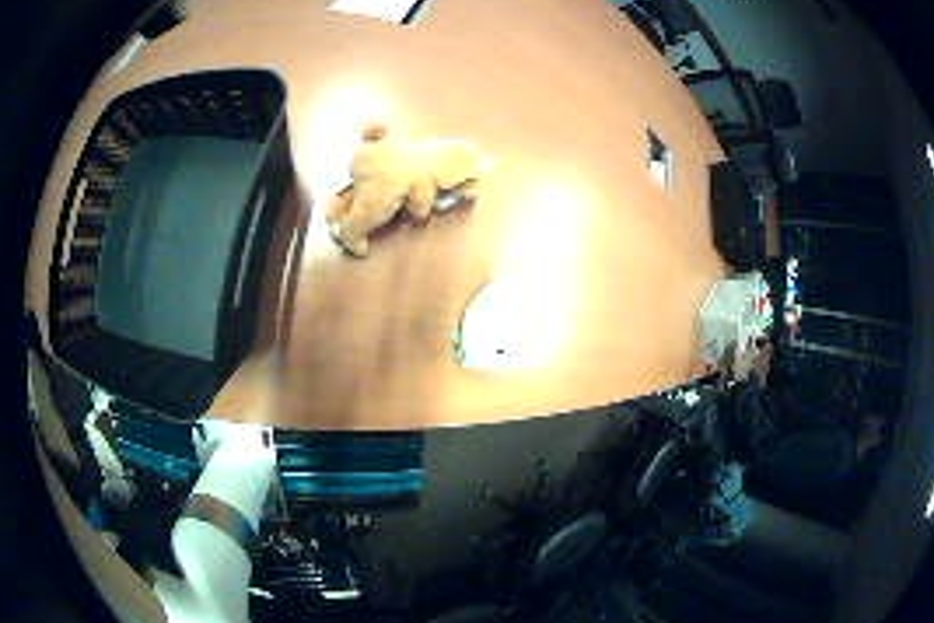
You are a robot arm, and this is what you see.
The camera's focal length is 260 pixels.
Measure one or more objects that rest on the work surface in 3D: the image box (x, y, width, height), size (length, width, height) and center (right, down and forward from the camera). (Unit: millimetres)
1. tan teddy bear: [325, 126, 168, 130]; [175, 113, 89]; [-84, -150, 283] mm

